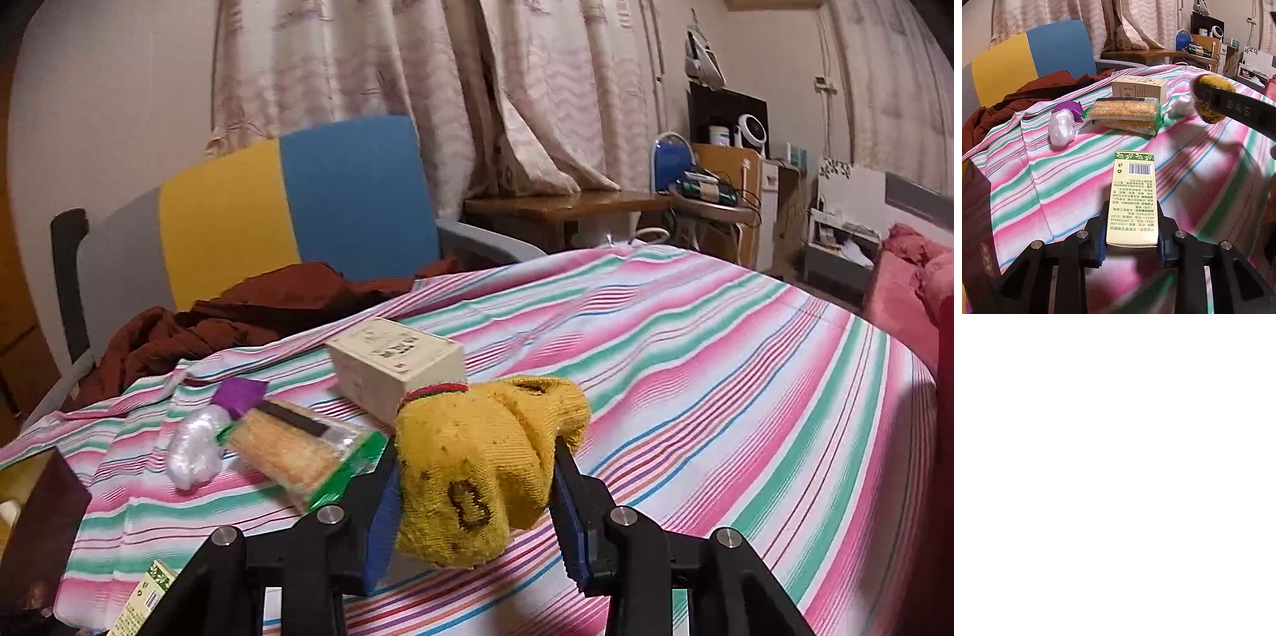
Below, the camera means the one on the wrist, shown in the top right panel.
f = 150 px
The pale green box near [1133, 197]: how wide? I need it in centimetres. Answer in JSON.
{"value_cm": 2.9}

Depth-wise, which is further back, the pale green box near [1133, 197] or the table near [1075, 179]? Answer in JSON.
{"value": "table"}

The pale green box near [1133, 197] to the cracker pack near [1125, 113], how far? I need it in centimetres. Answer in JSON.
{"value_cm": 13.3}

